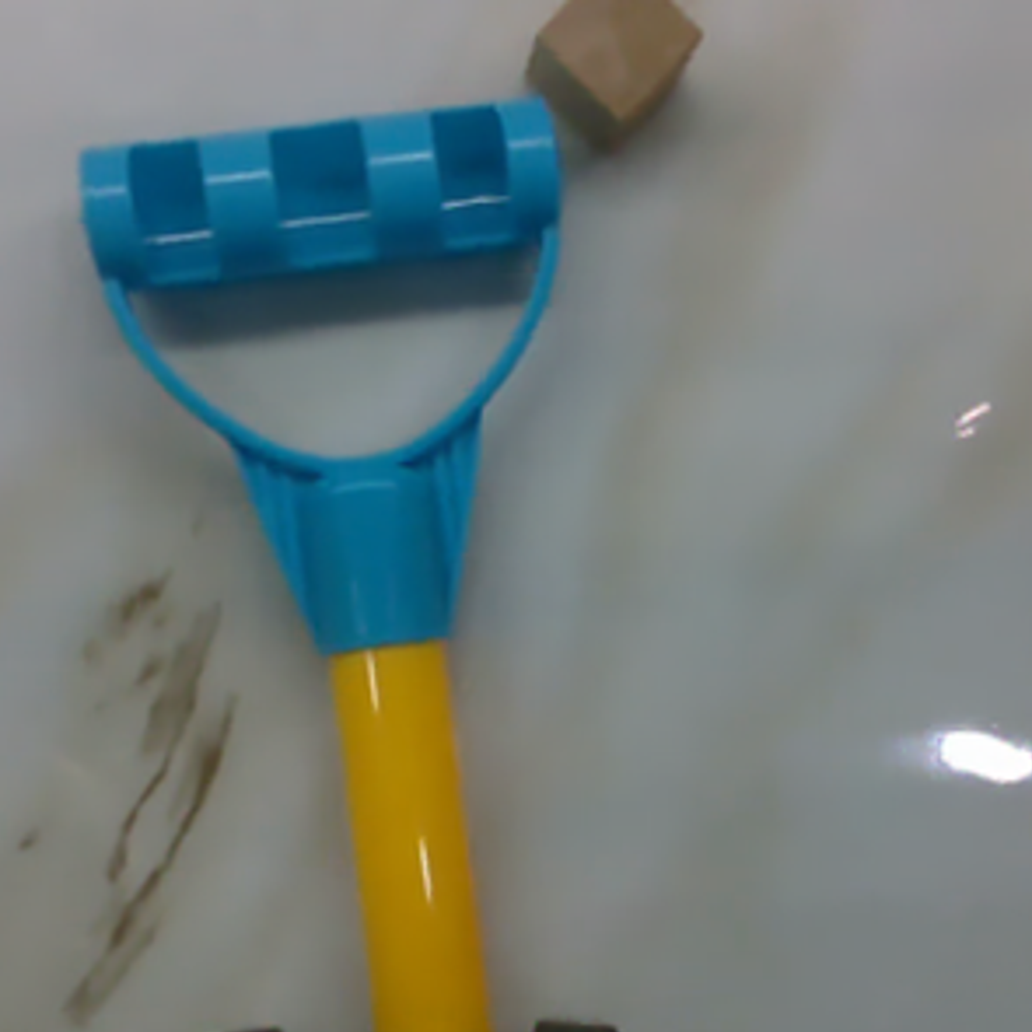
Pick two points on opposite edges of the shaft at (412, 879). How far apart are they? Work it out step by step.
Physical size ~ 1.7 cm
Edges: (359, 886), (470, 872)
Size in the image = sqrt((470 - 359)**2 + (886 - 872)**2) = 112 px
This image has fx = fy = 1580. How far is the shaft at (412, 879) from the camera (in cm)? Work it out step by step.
Distance = focal length * physical size / size in the image = 1580 * 1.7 / 112 = 24.0 cm
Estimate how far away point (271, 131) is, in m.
0.247
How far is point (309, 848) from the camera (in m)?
0.264
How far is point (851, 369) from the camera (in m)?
0.267
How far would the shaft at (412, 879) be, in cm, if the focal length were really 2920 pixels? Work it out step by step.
Distance = focal length * physical size / size in the image = 2920 * 1.7 / 112 = 44.3 cm
